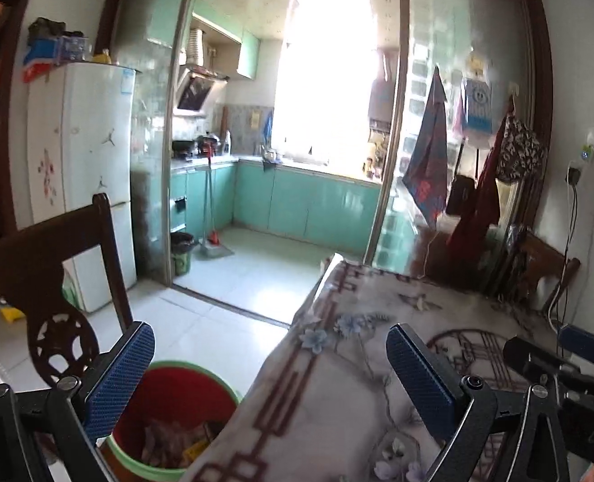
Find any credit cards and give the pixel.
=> I can't tell, because I don't see any credit cards.
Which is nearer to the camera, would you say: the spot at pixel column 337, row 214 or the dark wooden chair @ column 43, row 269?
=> the dark wooden chair @ column 43, row 269
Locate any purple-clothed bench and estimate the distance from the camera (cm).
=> I don't see any purple-clothed bench in this image.
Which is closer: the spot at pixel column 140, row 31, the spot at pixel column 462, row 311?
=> the spot at pixel column 462, row 311
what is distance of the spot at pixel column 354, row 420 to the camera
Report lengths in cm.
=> 32.4 centimetres
